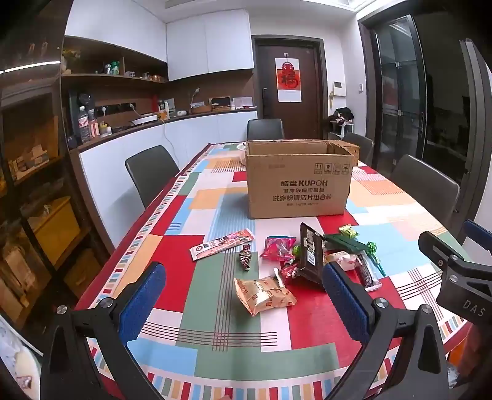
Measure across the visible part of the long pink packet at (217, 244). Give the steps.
Actual size ≈ 12.6 cm
Edges: (191, 254), (252, 233)
Size in the image = sqrt((252 - 191)^2 + (254 - 233)^2) = 65 px
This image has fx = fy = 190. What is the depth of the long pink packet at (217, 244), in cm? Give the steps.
Depth = focal length * actual size / size in the image = 190 * 12.6 / 65 = 36.8 cm
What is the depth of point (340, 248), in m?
0.303
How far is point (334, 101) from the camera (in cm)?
203.9
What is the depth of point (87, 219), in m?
0.834
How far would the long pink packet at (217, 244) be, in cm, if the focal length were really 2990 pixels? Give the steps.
Depth = focal length * actual size / size in the image = 2990 * 12.6 / 65 = 579.6 cm
